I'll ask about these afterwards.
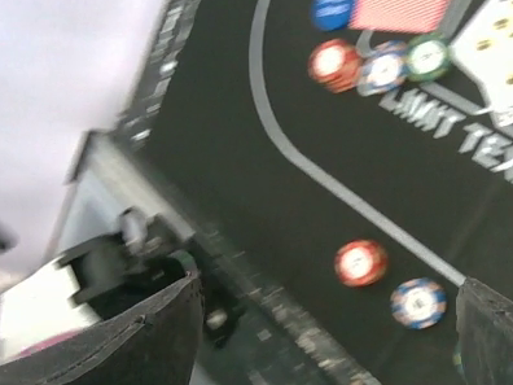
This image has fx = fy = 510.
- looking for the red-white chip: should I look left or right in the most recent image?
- Right
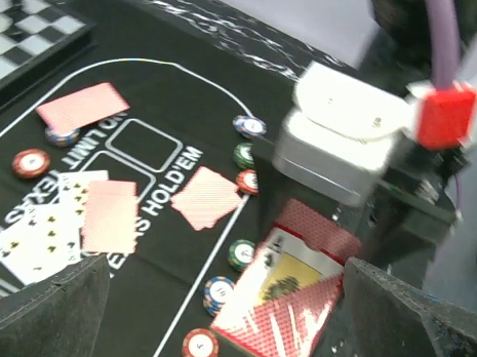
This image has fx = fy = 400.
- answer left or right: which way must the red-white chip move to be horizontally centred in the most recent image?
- Right
